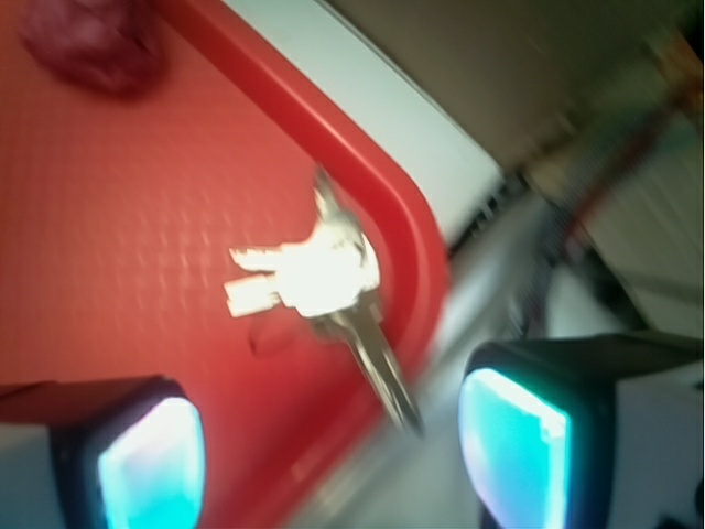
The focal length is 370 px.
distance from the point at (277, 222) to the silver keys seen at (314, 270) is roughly 2.6cm
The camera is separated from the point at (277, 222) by 14.5cm.
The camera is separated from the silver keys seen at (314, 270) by 13.8cm.
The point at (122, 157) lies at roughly 13.9cm from the camera.
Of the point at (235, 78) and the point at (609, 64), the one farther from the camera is the point at (235, 78).
